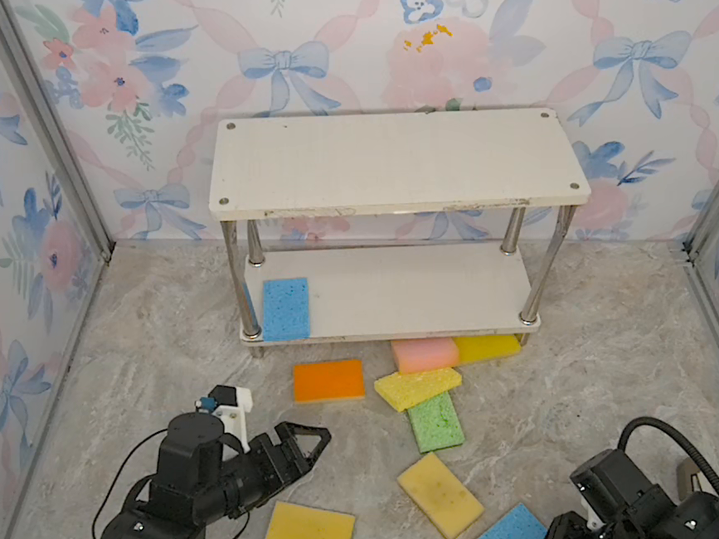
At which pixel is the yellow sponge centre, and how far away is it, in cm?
(439, 494), 89.3 cm
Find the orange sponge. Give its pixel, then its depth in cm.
(319, 381), 102.9 cm
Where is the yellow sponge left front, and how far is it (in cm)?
(323, 536), 85.6 cm
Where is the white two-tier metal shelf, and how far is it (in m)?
(279, 162), 0.851 m
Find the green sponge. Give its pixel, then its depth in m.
(435, 423), 0.967 m
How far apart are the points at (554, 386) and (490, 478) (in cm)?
20.3
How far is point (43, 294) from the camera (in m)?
1.065
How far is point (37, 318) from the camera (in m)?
1.040
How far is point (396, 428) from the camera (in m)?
0.977
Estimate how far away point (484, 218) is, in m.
1.230
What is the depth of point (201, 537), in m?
0.615
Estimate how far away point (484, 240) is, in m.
1.261
